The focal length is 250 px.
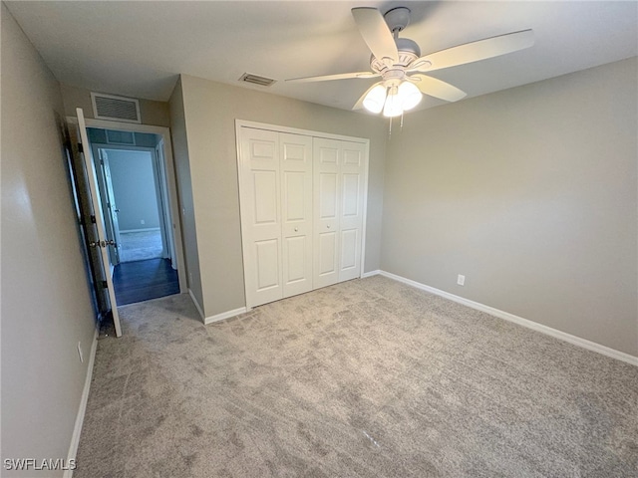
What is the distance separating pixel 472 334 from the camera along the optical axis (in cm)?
245

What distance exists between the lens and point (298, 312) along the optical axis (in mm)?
2846

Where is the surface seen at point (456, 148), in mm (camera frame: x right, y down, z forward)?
(1595, -1050, 2943)

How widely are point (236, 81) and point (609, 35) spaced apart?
2696 mm

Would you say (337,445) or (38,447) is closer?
(38,447)

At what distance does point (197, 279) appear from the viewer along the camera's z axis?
2.67 metres

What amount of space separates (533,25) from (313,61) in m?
1.40

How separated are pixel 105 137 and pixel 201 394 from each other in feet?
14.1

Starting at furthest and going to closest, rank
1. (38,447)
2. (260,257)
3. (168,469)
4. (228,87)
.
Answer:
(260,257)
(228,87)
(168,469)
(38,447)

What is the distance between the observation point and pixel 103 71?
82.1 inches

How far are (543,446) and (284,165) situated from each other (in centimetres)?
295

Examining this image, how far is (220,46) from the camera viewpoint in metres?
1.75

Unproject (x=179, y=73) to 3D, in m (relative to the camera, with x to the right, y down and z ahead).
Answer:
(-1.18, -1.41, 2.14)

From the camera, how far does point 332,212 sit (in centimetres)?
340

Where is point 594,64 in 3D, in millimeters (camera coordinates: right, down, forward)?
(2138, -1357, 1962)

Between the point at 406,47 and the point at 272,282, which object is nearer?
the point at 406,47

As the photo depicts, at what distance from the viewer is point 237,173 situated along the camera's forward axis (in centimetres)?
256

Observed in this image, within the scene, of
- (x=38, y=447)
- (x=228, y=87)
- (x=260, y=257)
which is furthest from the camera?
(x=260, y=257)

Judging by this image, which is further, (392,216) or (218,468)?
(392,216)

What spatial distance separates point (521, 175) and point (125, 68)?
3.65 metres

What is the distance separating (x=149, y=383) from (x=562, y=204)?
3.68 m

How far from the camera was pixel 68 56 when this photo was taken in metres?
1.85

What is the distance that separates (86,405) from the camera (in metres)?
1.63
